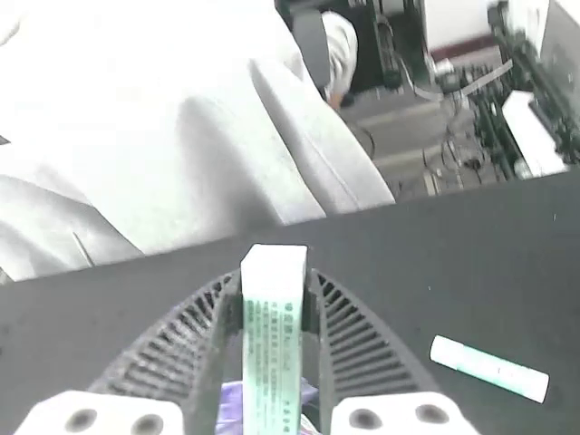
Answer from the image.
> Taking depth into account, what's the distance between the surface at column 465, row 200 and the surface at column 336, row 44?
around 0.705 m
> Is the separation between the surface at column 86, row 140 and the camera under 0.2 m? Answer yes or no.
no
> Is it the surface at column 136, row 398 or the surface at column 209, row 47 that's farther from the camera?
the surface at column 209, row 47
